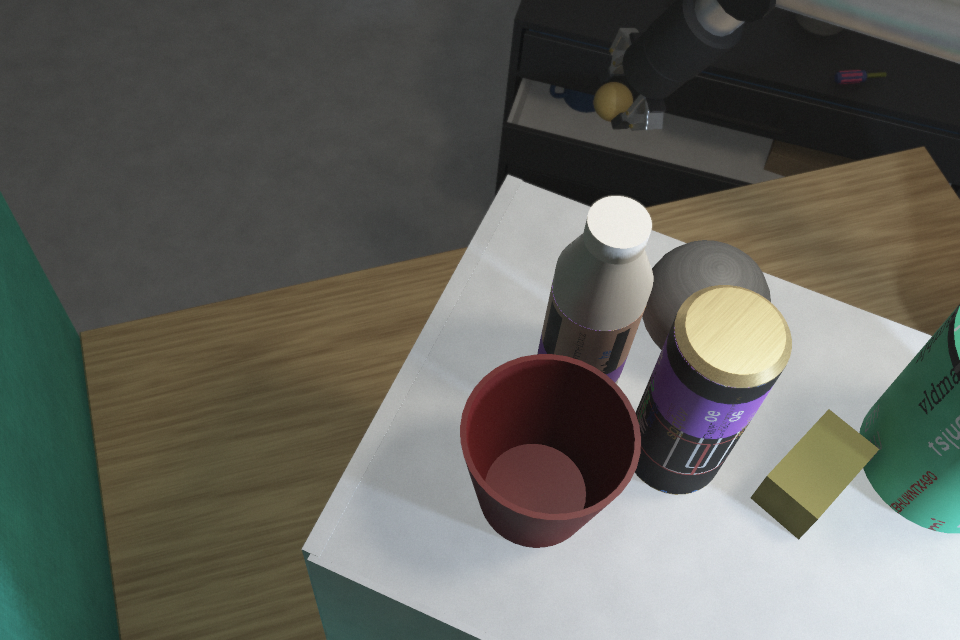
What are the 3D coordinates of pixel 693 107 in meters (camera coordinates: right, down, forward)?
(0.367, -0.366, 1.789)

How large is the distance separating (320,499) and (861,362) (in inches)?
21.47

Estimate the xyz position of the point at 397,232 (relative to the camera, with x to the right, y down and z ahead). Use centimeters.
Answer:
(-17.7, -18.8, 223.4)

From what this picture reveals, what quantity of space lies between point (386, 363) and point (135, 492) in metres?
0.270

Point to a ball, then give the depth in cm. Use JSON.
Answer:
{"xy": [612, 100], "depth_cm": 111.7}

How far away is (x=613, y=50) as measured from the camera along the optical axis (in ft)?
3.635

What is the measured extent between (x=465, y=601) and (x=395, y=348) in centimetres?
56.0

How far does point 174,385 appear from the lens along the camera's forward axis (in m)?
1.035

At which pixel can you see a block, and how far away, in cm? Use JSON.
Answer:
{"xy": [813, 473], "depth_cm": 54.2}

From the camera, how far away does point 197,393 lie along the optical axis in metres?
1.032

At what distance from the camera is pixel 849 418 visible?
595mm

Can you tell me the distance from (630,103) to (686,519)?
665mm

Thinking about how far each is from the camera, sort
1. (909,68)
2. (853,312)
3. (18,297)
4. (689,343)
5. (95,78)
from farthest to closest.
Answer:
(95,78) → (909,68) → (18,297) → (853,312) → (689,343)

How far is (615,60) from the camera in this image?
3.624 ft

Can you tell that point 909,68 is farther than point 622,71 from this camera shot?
Yes

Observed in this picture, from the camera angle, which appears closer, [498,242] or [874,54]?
[498,242]

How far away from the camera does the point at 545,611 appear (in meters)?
0.528

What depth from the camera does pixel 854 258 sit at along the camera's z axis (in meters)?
1.164

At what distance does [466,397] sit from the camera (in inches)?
23.14
